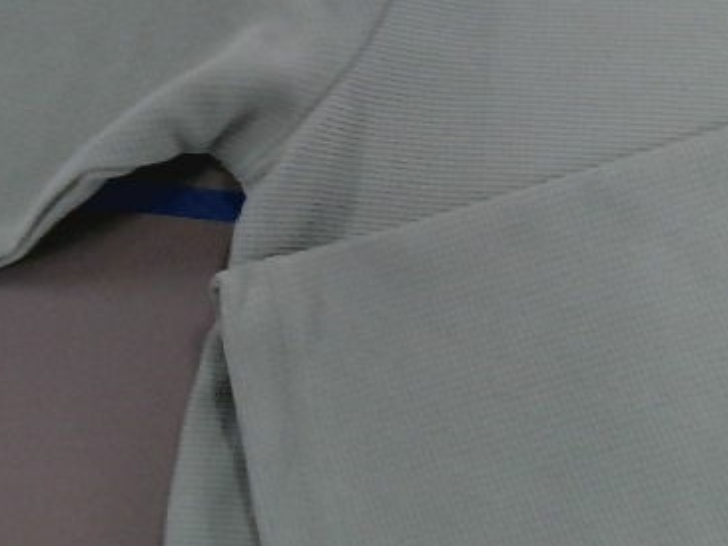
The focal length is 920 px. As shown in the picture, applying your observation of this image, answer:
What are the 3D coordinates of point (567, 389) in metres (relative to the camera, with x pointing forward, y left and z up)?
(0.257, -0.056, -0.032)

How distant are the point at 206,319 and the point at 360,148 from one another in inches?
2.73

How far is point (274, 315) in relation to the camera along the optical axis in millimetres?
271

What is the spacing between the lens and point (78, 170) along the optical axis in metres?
0.276

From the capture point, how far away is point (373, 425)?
10.26 inches

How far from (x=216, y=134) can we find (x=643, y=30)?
0.436 feet

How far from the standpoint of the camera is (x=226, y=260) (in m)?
0.278

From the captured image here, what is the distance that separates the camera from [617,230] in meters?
0.264

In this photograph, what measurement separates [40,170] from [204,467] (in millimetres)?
109

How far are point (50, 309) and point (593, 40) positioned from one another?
0.604 ft

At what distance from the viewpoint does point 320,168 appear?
0.279 m

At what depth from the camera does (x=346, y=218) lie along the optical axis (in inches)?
10.83

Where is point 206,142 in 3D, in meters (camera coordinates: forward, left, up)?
(0.284, 0.049, 0.040)

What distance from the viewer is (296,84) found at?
0.286 metres

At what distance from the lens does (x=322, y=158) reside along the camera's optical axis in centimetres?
28.0

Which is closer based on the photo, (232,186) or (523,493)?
(523,493)

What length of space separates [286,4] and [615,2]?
0.334ft

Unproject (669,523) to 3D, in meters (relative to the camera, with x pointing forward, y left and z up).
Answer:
(0.245, -0.080, -0.066)

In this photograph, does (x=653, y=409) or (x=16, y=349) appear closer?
(x=653, y=409)

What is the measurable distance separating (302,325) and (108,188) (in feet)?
0.255

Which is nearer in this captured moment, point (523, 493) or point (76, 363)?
point (523, 493)
